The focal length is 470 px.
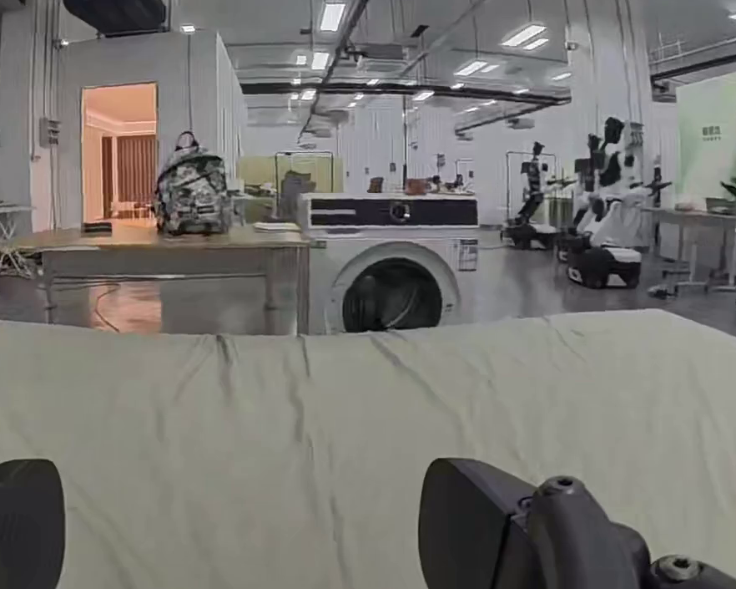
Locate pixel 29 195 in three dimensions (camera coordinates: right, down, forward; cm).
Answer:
(-414.6, -119.3, 474.8)

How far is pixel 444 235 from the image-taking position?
1587mm

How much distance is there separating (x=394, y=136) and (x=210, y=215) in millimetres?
6505

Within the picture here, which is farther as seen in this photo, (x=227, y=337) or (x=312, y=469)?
(x=227, y=337)

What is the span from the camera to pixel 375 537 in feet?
1.368

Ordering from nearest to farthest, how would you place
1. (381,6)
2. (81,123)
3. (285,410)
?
(285,410) < (81,123) < (381,6)

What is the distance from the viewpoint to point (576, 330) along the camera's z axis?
1.046m

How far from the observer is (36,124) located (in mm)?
4739

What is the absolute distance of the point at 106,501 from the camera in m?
0.397

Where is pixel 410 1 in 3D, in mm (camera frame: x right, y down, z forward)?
(1061, -5200, 7615)

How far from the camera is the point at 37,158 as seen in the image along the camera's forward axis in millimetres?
4856

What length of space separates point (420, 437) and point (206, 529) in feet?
0.980

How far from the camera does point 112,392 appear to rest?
0.636m

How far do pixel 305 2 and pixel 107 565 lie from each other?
8.862 m

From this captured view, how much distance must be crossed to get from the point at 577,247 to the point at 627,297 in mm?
764

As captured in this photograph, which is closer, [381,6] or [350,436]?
[350,436]

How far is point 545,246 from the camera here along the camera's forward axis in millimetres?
6680

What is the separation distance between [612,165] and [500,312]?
73.80 inches

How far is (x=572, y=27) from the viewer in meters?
6.167

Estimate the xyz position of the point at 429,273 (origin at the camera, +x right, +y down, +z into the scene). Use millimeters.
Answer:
(210, -68, 1625)

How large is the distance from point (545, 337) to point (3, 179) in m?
6.257

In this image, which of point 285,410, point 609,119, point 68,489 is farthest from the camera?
point 609,119

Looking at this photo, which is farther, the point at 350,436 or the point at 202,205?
the point at 202,205
